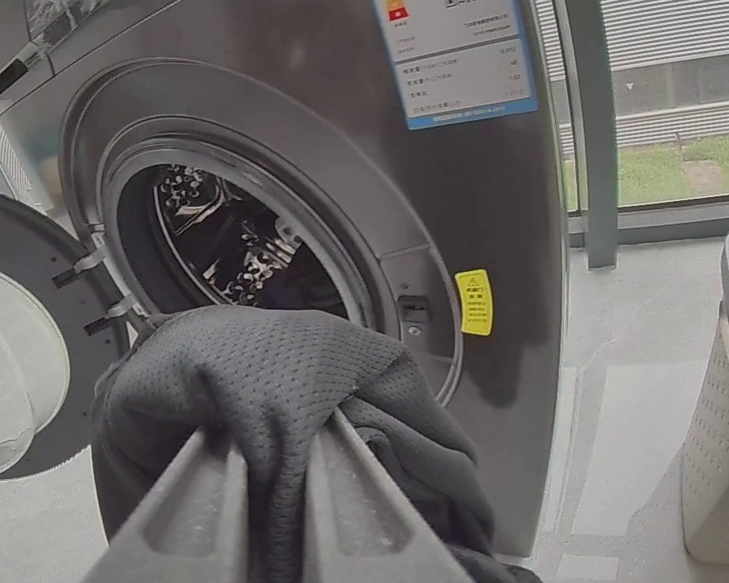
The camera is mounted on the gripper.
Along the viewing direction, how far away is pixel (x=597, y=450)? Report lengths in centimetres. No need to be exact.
64 cm, roughly.

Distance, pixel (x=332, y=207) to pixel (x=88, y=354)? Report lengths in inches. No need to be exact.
Roughly 16 in.

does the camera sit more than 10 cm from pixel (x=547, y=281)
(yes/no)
Yes.

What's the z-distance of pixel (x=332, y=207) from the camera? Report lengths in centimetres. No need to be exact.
Pixel (x=332, y=207) sits about 28 cm away.

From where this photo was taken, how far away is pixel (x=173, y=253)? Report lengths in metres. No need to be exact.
Maybe 0.51 m.

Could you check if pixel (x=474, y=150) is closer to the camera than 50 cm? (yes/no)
Yes.

